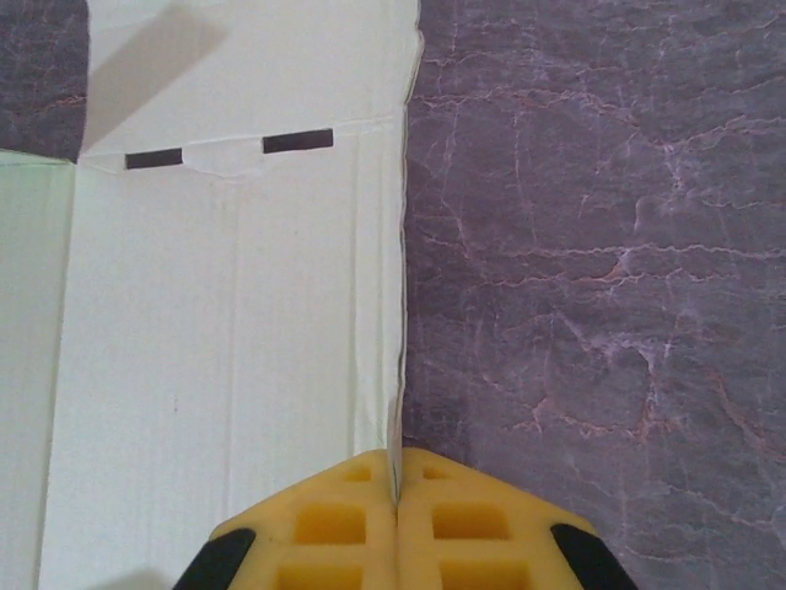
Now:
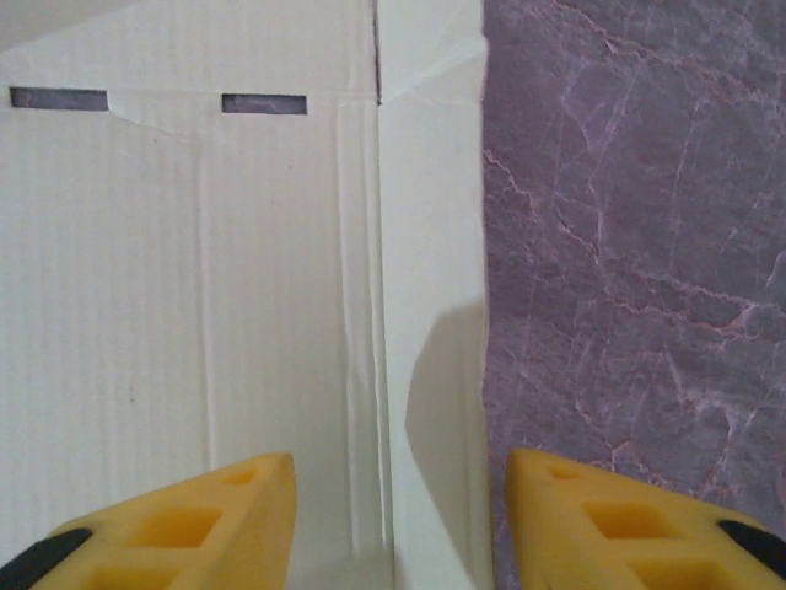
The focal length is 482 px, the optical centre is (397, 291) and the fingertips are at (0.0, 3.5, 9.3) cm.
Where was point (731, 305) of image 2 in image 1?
[606, 256]
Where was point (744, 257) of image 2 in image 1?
[604, 214]
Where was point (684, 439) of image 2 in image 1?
[603, 384]
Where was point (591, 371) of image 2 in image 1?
[489, 345]
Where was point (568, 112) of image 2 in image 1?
[409, 157]
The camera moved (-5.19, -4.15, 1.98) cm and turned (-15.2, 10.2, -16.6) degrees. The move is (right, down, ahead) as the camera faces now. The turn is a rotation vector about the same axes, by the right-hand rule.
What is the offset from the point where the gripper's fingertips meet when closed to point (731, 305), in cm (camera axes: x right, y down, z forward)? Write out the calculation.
Match in image 1: (606, 256)
Lens distortion: small
Without the rotation = (606, 256) rotated by (15.2, -10.2, 16.6) degrees = (536, 179)
Shift in x = 536 - 731 = -195 px
Pixels from centre = 536 - 397 = 139 px
Depth = (focal length * move right - pixels from centre * move ahead) / shift = (482 * (-5.19) - 139 * 1.98) / (-195) = (-2501.58 - 275.22) / (-195) = -2776.8 / (-195) = 14.2 cm
Right of the camera = (x - centre x) * depth / focal length = (731 - 397) * 14.2 / 482 = 9.8 cm
Down from the camera = (y - centre y) * depth / focal length = (305 - 291) * 14.2 / 482 = 0.4 cm
Offset = (right, down, depth) - fingertips = (9.8, 0.4, 14.2) - (0.0, 3.5, 9.3) = (9.8, -3.1, 4.9) cm
Is that point where the fingertips would close? no
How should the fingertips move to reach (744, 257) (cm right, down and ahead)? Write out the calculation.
Match in image 1: (604, 214)
Lens distortion: small
Without the rotation = (604, 214) rotated by (15.2, -10.2, 16.6) degrees = (550, 137)
Shift in x = 550 - 744 = -194 px
Pixels from centre = 550 - 397 = 153 px
Depth = (focal length * move right - pixels from centre * move ahead) / shift = (482 * (-5.19) - 153 * 1.98) / (-194) = (-2501.58 - 302.94) / (-194) = -2804.52 / (-194) = 14.5 cm
Right of the camera = (x - centre x) * depth / focal length = (744 - 397) * 14.5 / 482 = 10.4 cm
Down from the camera = (y - centre y) * depth / focal length = (257 - 291) * 14.5 / 482 = -1.0 cm
Offset = (right, down, depth) - fingertips = (10.4, -1.0, 14.5) - (0.0, 3.5, 9.3) = (10.4, -4.5, 5.2) cm
Is that point where the fingertips would close? no
